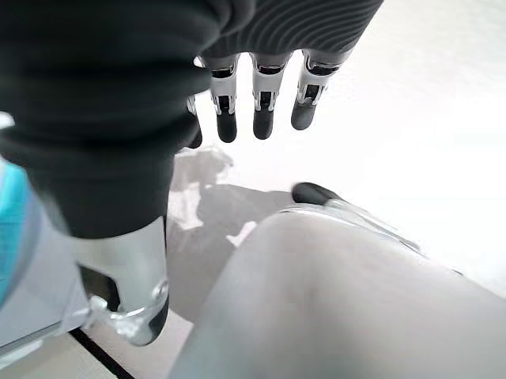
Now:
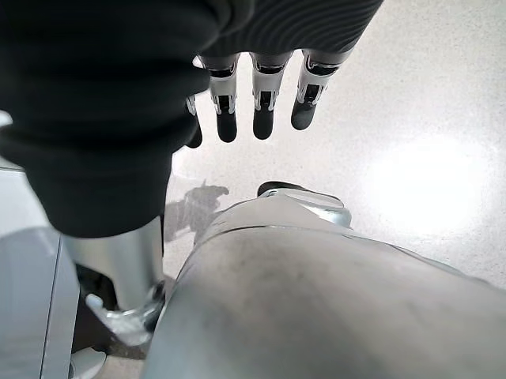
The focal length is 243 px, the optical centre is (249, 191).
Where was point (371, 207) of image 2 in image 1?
[402, 228]
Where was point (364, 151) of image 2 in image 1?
[412, 171]
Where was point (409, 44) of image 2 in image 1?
[493, 68]
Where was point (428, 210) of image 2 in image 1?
[459, 245]
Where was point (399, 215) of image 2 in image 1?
[429, 243]
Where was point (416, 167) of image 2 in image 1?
[461, 200]
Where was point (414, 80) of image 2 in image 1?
[488, 108]
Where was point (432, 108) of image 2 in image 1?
[498, 143]
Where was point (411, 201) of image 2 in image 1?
[445, 232]
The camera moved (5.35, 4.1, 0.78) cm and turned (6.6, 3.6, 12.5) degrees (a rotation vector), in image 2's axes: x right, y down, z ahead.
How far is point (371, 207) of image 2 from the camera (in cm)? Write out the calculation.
Match in image 1: (402, 228)
Lens distortion: small
With the camera's turn undone = (402, 228) rotated by (-6.6, -3.6, -12.5) degrees = (391, 223)
Parallax in x = 391 - 371 = 20 px
Pixels from centre = 391 - 249 = 142 px
Depth = (focal length * move right - pixels from centre * move ahead) / parallax = (243 * 5.35 - 142 * 0.78) / 20 = (1300.05 - 110.76) / 20 = 1189.29 / 20 = 59.5 cm
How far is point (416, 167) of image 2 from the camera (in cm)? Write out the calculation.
Match in image 1: (461, 200)
Lens distortion: small
With the camera's turn undone = (461, 200) rotated by (-6.6, -3.6, -12.5) degrees = (436, 184)
Parallax in x = 436 - 416 = 20 px
Pixels from centre = 436 - 249 = 187 px
Depth = (focal length * move right - pixels from centre * move ahead) / parallax = (243 * 5.35 - 187 * 0.78) / 20 = (1300.05 - 145.86) / 20 = 1154.19 / 20 = 57.7 cm
